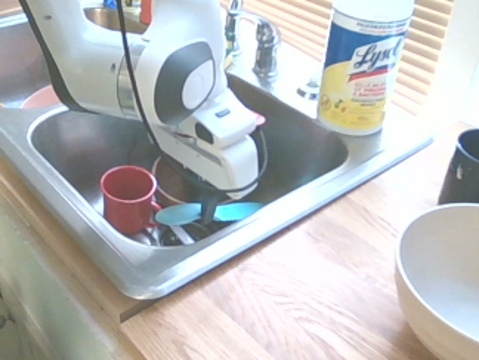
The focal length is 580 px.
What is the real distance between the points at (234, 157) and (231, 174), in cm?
3.3
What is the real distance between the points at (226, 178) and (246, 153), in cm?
4.9
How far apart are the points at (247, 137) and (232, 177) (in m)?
0.053
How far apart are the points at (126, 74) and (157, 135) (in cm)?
24.1
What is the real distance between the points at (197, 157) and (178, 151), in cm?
4.5
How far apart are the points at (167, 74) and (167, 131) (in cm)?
22.4
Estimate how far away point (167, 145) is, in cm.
83.3
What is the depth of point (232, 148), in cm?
70.5
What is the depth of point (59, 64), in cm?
63.9
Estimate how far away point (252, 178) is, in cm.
72.9
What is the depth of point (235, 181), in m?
0.723
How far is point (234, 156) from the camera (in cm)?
70.3
